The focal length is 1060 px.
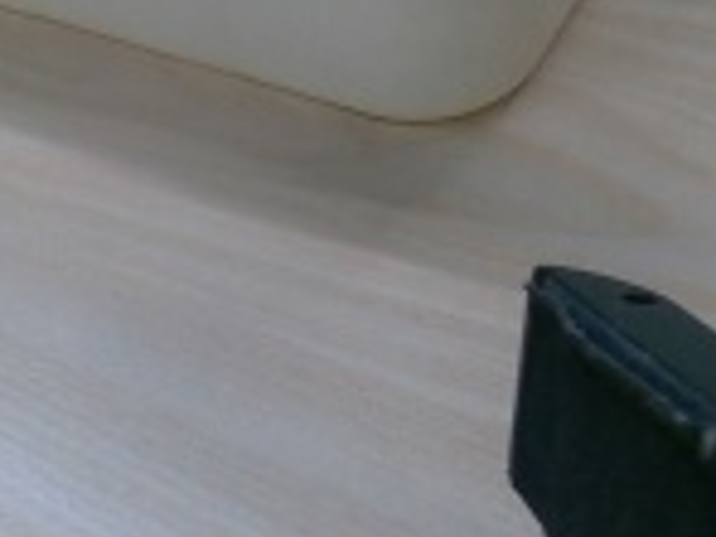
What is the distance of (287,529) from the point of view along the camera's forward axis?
0.555 feet

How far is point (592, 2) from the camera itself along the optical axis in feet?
0.795

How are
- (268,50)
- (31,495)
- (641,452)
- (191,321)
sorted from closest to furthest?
(641,452) < (31,495) < (191,321) < (268,50)

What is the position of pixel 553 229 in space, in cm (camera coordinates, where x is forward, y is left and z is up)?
(20.4, -3.4, 0.7)

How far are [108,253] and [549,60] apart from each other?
0.328 feet

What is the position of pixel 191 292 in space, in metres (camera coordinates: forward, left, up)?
(0.199, 0.032, -0.005)

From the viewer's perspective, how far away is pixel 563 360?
0.096m

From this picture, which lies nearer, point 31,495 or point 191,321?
point 31,495

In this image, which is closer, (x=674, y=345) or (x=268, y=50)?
(x=674, y=345)

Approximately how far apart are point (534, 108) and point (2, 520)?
13.1 centimetres

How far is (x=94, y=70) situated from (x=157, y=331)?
7.9 centimetres

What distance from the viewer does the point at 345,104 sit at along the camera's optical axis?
221 millimetres

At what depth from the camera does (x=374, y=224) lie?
20.7 cm

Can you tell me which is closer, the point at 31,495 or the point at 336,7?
the point at 31,495

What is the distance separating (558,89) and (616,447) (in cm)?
14.9

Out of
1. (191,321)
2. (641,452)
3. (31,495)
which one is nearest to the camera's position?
(641,452)

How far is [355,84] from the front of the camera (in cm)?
21.4

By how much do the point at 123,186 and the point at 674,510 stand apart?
0.517ft

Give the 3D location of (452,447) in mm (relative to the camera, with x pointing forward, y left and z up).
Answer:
(177, -14, -29)

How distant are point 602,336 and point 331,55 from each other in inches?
5.10

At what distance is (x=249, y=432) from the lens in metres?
0.180

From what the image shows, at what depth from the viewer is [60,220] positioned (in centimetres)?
21.3

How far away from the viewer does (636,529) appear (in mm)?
87
